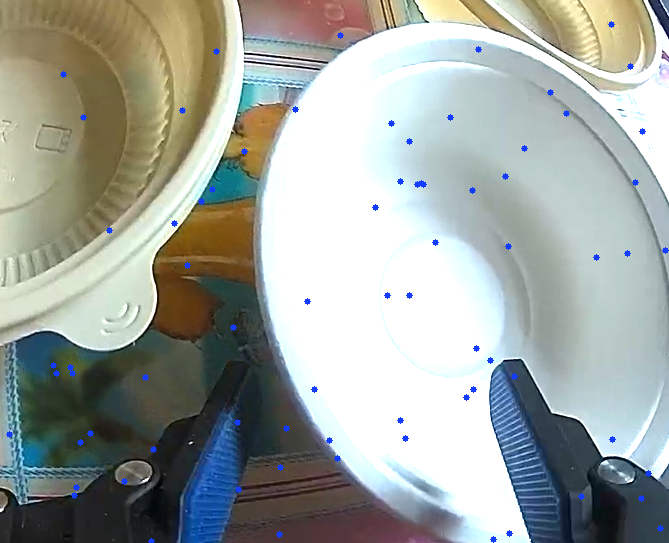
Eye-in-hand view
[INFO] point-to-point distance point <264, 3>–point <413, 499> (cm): 18.1
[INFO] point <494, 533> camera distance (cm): 10.1
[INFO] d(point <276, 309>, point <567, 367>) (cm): 11.7
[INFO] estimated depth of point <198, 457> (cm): 8.5
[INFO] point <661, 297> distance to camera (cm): 15.3
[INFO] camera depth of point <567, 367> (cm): 16.7
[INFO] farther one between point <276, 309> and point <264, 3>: point <264, 3>
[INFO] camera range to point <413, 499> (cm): 9.9
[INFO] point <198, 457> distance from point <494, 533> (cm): 6.6
